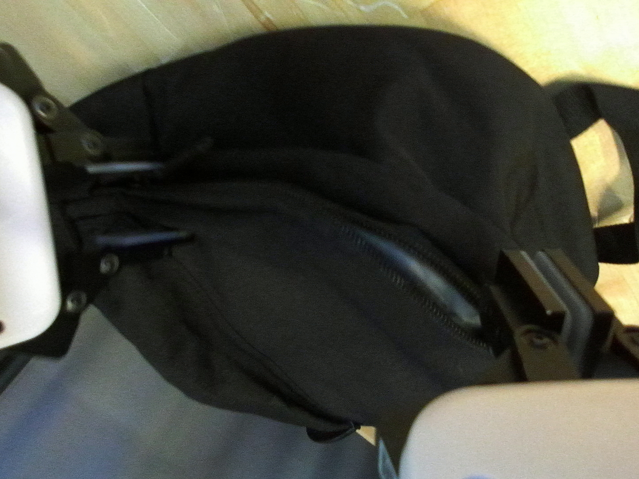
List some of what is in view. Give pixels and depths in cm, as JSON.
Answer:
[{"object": "backpack", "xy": [423, 116], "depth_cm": 21.1}]

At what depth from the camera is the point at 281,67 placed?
0.25 m

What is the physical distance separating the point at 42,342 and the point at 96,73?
228 mm

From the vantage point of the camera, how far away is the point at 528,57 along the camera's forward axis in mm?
232

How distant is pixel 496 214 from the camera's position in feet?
0.65

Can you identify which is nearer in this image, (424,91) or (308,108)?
(424,91)

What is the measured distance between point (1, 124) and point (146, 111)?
111 mm

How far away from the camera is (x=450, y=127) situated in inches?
8.23

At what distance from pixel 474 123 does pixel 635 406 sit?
156 mm

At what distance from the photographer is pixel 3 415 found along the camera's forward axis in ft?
1.92

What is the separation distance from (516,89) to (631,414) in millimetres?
178

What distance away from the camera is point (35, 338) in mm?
208

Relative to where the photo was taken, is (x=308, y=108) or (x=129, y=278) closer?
(x=308, y=108)

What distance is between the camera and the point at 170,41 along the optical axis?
31.1 cm

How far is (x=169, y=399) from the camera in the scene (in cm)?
71.1

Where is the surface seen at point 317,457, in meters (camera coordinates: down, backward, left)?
(0.402, -0.854, 0.004)

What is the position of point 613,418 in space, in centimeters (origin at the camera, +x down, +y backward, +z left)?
(2.8, -7.1, -4.7)

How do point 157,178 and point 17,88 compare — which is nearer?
point 17,88
